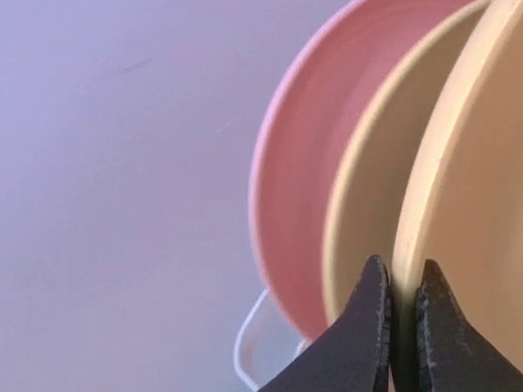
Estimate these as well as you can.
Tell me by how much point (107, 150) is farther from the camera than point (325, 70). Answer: Approximately 7 in.
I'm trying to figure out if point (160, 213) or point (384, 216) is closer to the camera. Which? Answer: Point (384, 216), it seems.
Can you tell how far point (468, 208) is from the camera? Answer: That's 5 in.
